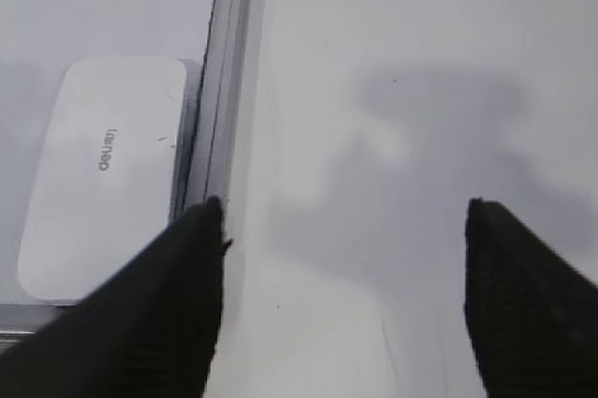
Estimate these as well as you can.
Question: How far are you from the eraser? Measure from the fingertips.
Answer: ~20.0 centimetres

